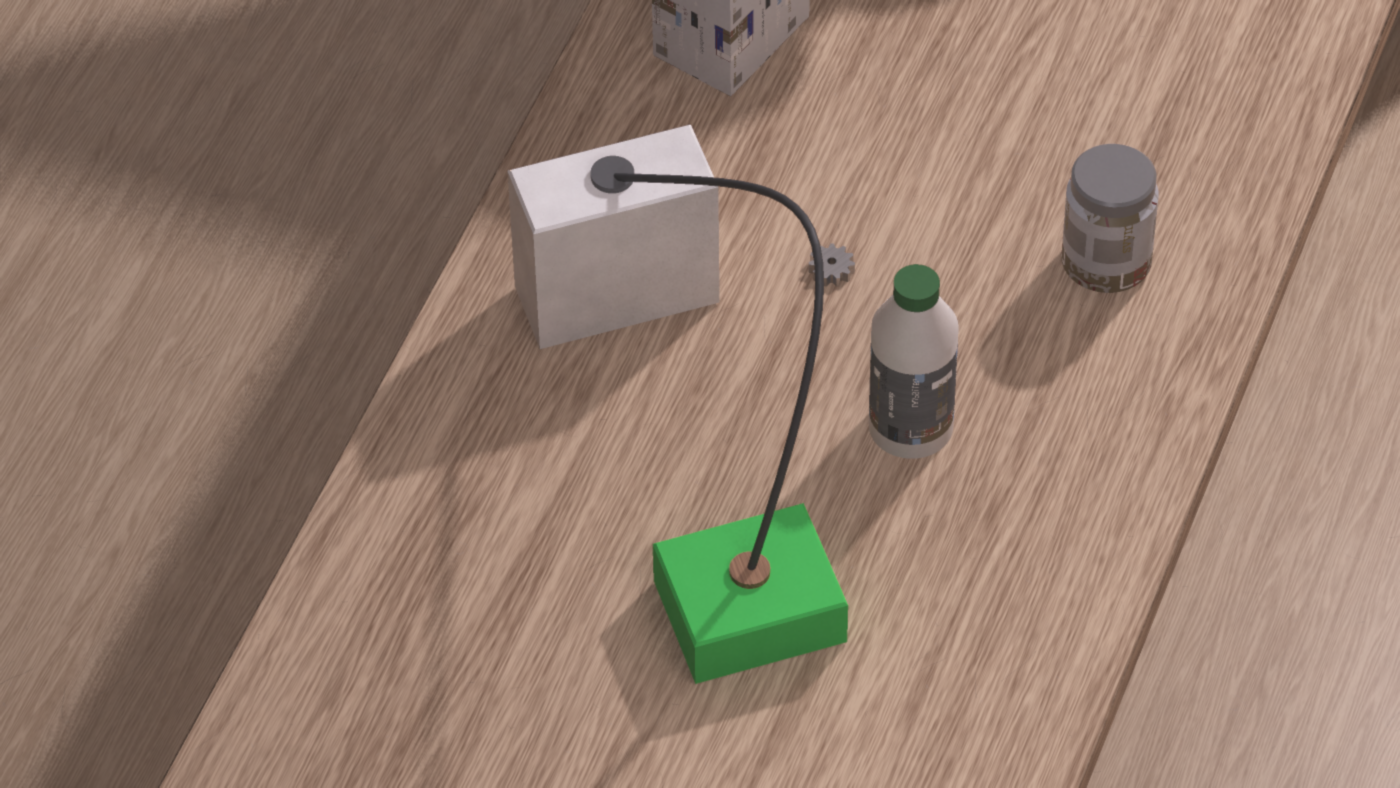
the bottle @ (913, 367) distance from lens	3.09 m
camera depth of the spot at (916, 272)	3.07 m
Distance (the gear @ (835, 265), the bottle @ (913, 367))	0.19 m
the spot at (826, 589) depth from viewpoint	3.04 m
